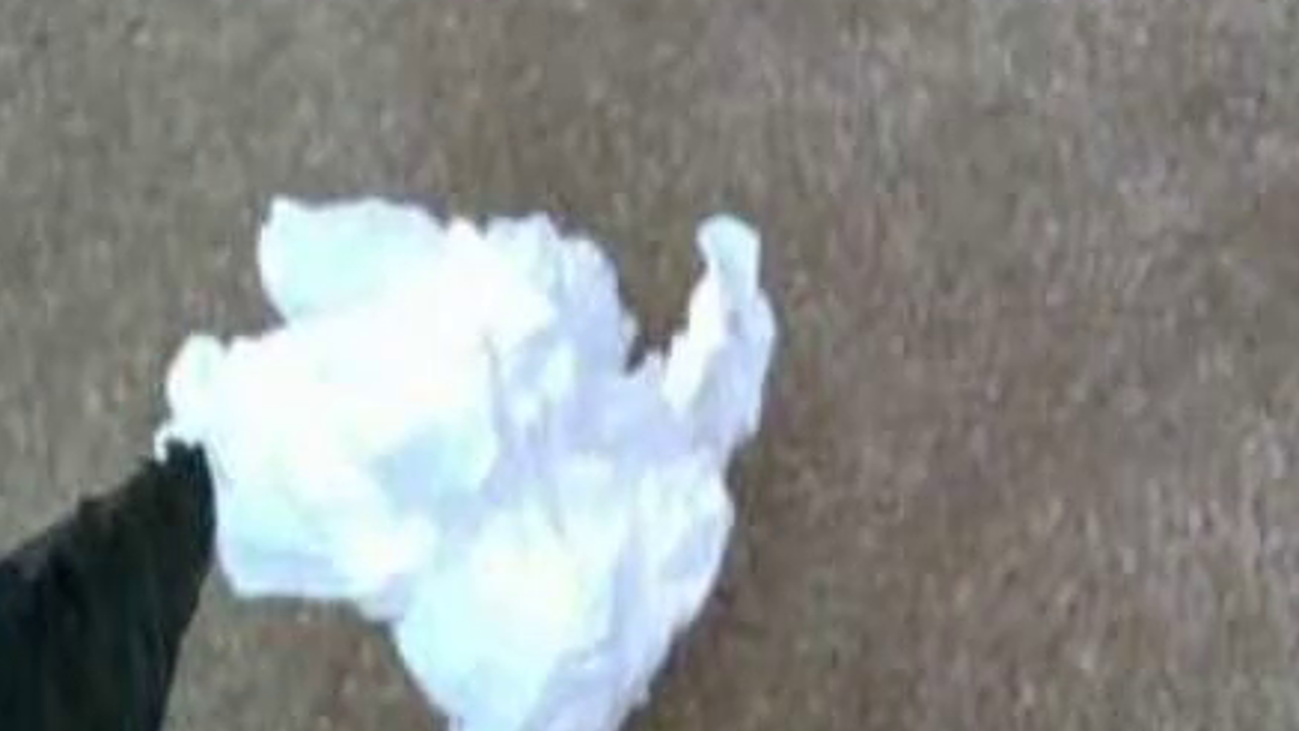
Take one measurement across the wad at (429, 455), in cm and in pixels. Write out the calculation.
True size ~ 6.6 cm
Endpoints: (169, 365), (725, 557)
Size in pixels = sqrt((725 - 169)**2 + (557 - 365)**2) = 588 px
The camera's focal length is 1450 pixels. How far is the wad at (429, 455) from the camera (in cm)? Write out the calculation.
Depth = focal length * true size / size in pixels = 1450 * 6.6 / 588 = 16.3 cm
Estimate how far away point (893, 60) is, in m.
0.233
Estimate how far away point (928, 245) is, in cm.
22.1
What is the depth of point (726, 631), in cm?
20.0
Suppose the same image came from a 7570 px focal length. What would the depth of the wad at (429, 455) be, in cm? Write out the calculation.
Depth = focal length * true size / size in pixels = 7570 * 6.6 / 588 = 85.0 cm
